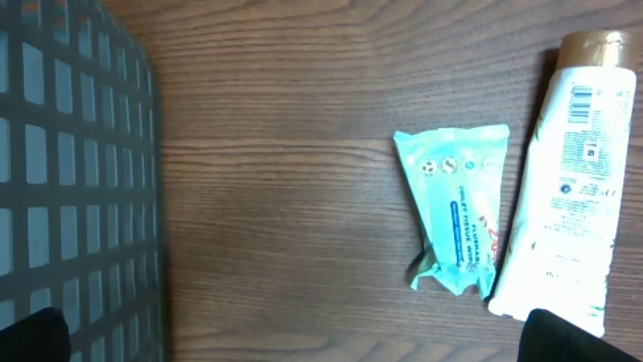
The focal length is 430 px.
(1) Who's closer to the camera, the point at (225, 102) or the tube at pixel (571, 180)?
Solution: The tube at pixel (571, 180) is the nearer one.
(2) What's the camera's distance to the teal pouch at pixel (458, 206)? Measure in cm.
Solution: I'd say 32 cm.
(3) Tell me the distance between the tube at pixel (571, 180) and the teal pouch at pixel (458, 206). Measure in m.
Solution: Around 0.08 m.
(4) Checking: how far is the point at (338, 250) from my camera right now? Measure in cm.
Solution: Somewhere near 36 cm.
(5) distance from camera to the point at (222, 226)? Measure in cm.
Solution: That's 36 cm.
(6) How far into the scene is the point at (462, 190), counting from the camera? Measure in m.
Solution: I'd say 0.32 m.
